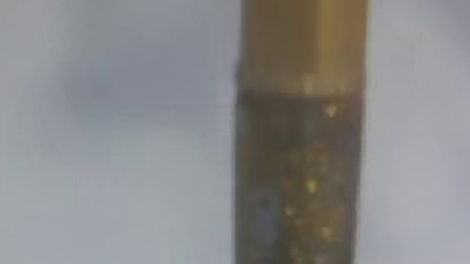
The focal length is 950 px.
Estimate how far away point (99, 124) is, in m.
0.346
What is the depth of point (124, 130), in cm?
35.0
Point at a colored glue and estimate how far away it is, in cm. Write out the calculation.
Position in the image: (301, 180)
Edge pixels: (236, 255), (354, 260)
Size in pixels = √((354 − 236)² + (260 − 255)²) = 118 px
Actual size ≈ 1.3 cm
Depth = focal length × actual size / size in pixels = 950 × 1.3 / 118 = 10.5 cm
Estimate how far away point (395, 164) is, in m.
0.400
